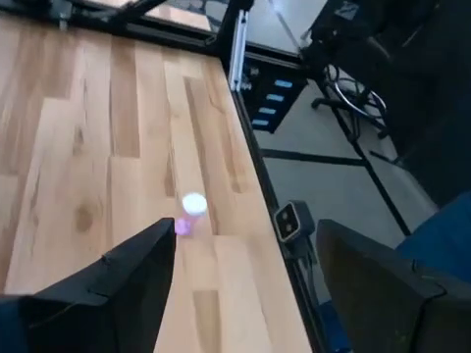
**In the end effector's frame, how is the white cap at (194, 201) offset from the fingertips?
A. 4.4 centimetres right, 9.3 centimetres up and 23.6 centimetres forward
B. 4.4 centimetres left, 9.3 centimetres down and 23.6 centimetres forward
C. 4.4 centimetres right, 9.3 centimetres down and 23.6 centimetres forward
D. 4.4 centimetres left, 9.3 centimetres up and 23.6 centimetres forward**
B. 4.4 centimetres left, 9.3 centimetres down and 23.6 centimetres forward

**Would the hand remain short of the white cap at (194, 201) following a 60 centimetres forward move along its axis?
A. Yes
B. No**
B. No

